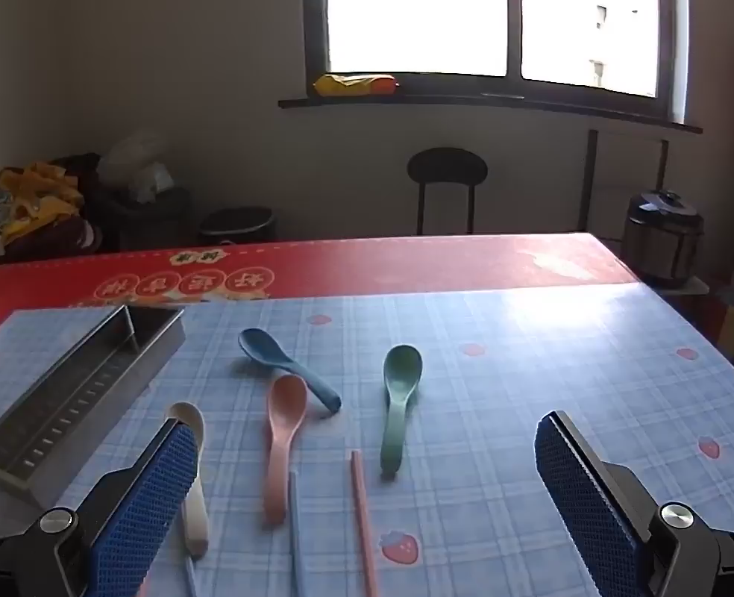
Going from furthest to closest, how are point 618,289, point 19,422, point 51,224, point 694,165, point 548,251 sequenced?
1. point 694,165
2. point 51,224
3. point 548,251
4. point 618,289
5. point 19,422

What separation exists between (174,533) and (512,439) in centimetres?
27.9

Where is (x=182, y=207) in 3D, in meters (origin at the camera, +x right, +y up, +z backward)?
(-0.549, 0.271, -1.280)

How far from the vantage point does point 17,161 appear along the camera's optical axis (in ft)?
3.351

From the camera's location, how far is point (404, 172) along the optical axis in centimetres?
144.4

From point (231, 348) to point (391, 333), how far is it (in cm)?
18.0

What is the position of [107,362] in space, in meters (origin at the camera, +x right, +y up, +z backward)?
(-0.299, -0.073, -0.470)

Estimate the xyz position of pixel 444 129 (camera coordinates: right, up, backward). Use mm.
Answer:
(247, 538, -1390)

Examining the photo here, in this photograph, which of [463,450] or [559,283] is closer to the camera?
[463,450]

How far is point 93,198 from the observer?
3.539 feet

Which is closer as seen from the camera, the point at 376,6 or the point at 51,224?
the point at 51,224

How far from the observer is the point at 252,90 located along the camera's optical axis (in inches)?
51.16

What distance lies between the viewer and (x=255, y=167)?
140.3cm

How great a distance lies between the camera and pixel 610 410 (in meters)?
0.384

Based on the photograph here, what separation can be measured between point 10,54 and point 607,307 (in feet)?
5.161

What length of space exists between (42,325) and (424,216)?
1.172 metres

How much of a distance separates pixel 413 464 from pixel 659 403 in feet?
0.846

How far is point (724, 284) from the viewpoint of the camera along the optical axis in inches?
60.91

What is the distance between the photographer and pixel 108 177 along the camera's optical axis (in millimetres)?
1161

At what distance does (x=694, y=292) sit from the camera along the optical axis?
48.99 inches

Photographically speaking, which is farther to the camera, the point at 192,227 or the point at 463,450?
the point at 192,227

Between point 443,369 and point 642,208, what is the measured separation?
115.1cm

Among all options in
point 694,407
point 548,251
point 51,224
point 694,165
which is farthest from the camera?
point 694,165
